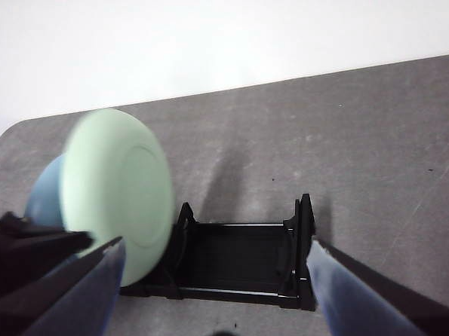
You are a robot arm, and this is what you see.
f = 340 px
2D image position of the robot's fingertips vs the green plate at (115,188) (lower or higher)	lower
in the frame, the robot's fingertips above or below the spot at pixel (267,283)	above
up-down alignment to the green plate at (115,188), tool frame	down 5.8 cm
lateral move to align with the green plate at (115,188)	left 10.1 cm
